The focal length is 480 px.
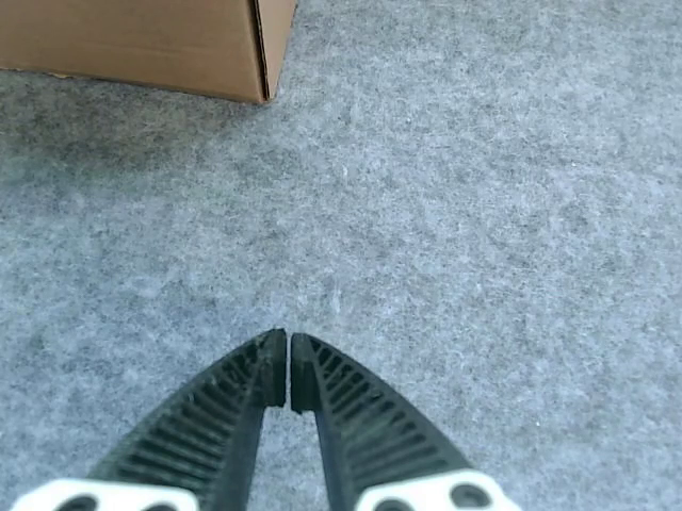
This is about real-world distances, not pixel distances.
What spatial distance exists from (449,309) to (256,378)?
0.084 metres

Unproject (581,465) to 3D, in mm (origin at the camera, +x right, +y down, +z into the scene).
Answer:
(78, 69, 154)

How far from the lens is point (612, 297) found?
17.2 cm

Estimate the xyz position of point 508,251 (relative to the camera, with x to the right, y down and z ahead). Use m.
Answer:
(0.063, 0.001, 0.176)

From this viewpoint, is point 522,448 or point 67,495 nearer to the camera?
point 67,495

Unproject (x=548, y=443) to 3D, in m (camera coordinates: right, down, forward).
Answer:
(0.068, 0.062, 0.156)

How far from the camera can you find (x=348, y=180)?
0.181 meters

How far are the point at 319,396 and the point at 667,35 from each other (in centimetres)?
22.4

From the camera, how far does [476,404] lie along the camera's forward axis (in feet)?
0.520

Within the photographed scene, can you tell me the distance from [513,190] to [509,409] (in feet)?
0.262

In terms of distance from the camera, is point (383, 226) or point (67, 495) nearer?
point (67, 495)

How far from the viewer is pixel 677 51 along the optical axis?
8.24 inches

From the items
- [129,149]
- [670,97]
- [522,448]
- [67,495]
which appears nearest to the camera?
[67,495]

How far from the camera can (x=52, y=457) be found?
0.476ft

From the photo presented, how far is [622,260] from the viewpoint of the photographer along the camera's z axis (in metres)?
0.177

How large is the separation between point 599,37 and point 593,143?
54 millimetres

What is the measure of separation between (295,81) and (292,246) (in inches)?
2.80

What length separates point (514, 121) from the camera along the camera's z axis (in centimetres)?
19.5

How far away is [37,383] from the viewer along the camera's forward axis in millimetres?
151

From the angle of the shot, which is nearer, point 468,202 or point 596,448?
point 596,448

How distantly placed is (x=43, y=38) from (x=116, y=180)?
0.172 feet

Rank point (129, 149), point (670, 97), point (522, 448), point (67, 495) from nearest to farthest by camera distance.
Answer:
point (67, 495), point (522, 448), point (129, 149), point (670, 97)

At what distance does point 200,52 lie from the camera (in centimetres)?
16.4
